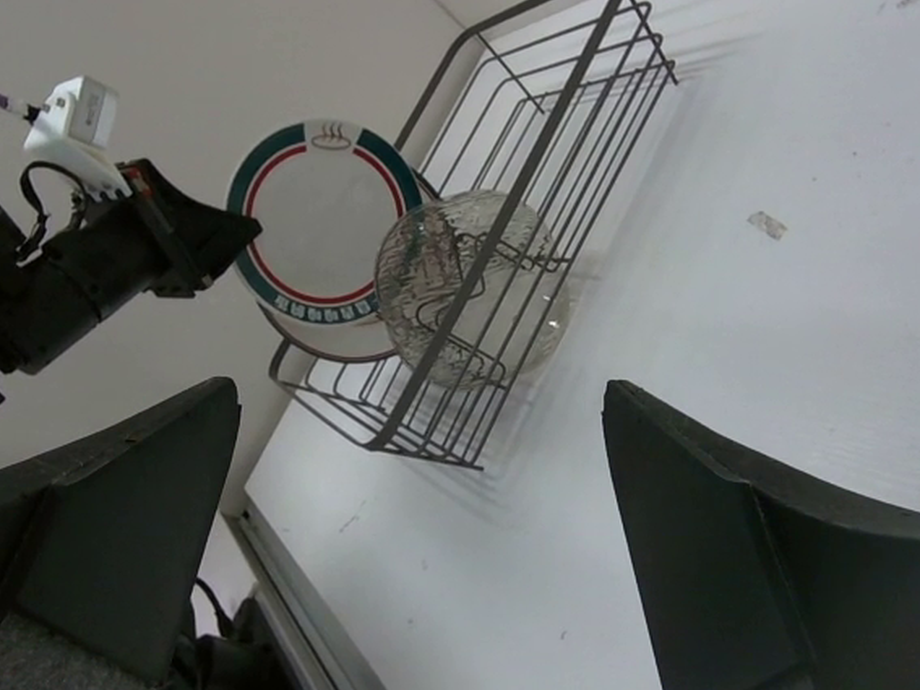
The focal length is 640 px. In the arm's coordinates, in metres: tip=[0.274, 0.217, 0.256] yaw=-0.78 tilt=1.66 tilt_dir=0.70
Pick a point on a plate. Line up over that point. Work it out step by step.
Plate: at (325, 185)
Going straight down, the gripper lands at: (855, 650)
Offset right in the image ≈ -0.198 m
Offset up in the image ≈ 0.379 m
Image right, in the arm's axes = (cos(yaw), sin(yaw)) = (cos(-0.78), sin(-0.78)) = (0.711, -0.703)
Image up, in the arm's axes = (-sin(yaw), cos(yaw)) = (0.703, 0.711)
Move = offset right * image right + offset up * image up = -0.198 * (0.711, -0.703) + 0.379 * (0.703, 0.711) = (0.126, 0.409) m
Goal = tip + move = (0.274, 0.217) + (0.126, 0.409) = (0.400, 0.626) m
Distance to move = sqrt(0.126^2 + 0.409^2) = 0.428 m
Lined up to begin with (within 0.02 m)? 0.428 >= 0.02, so no
